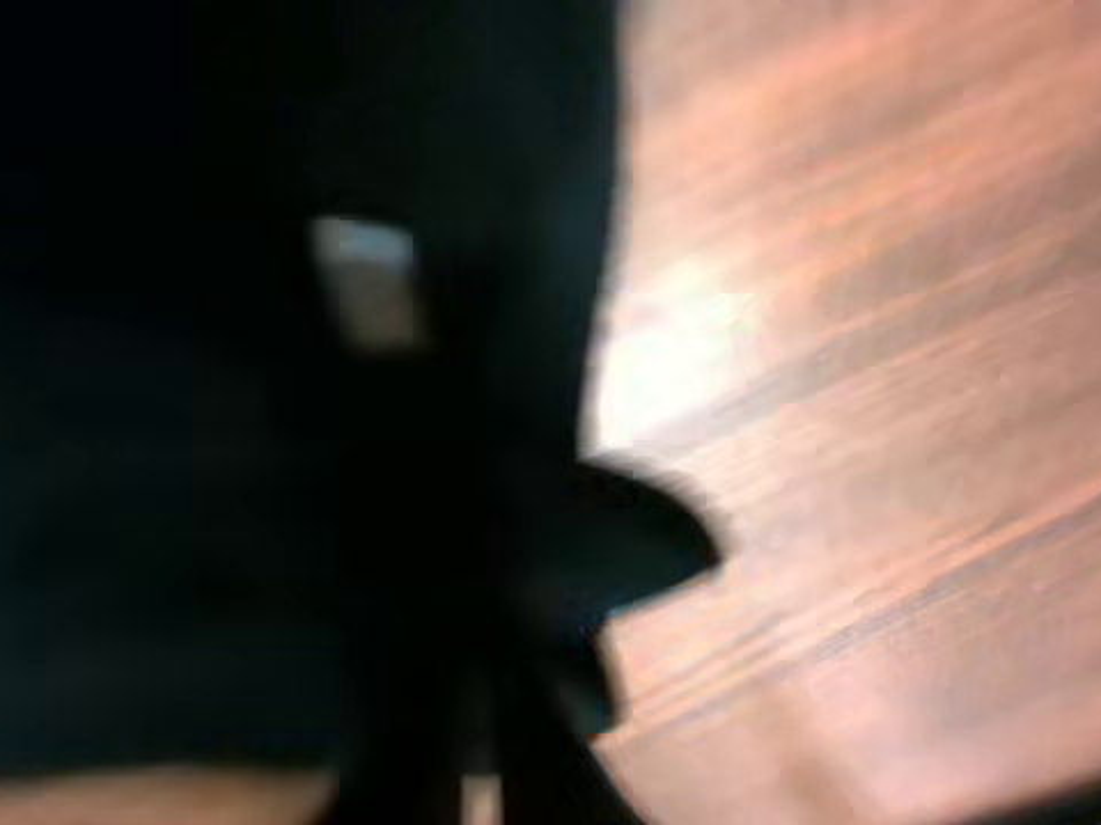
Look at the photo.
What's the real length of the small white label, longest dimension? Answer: 2.8 cm
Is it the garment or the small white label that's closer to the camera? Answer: The small white label
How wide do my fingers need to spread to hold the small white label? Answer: 1.8 cm
